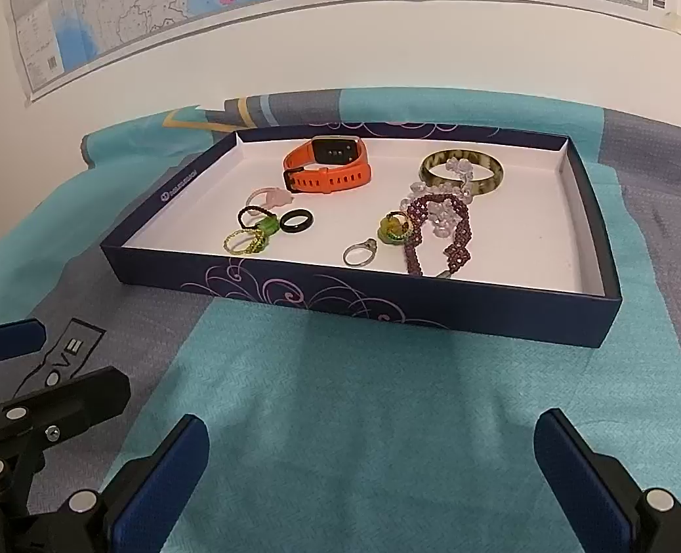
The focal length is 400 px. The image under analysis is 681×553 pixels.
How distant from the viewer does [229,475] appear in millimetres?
139

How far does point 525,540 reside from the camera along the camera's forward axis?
0.102 metres

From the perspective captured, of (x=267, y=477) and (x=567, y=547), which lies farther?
(x=267, y=477)

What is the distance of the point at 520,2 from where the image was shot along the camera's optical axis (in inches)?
10.68

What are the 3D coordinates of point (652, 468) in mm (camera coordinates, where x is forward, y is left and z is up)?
(106, -119, -72)

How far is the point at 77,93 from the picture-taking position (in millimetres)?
497

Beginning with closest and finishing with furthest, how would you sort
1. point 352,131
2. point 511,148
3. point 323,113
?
point 511,148, point 352,131, point 323,113

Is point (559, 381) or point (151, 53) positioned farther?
point (151, 53)

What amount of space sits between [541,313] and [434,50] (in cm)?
29.0

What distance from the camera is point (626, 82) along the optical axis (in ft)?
0.892

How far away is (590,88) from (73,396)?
16.79 inches

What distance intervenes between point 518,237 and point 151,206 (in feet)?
0.838

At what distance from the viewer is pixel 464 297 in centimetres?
16.2

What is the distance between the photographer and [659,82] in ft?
0.836

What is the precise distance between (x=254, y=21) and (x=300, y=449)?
415mm

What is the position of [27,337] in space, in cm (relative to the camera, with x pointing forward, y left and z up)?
(17.0, 17.3, -2.9)

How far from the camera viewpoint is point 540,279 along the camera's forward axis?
7.67 inches

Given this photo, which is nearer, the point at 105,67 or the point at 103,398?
the point at 103,398

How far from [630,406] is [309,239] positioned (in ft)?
0.656

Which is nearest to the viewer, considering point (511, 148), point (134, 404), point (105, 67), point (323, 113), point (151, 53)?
point (134, 404)

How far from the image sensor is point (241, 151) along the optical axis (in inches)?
14.46

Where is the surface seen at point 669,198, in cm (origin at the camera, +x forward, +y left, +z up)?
(23.1, -25.3, 6.7)

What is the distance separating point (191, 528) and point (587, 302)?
0.180 metres
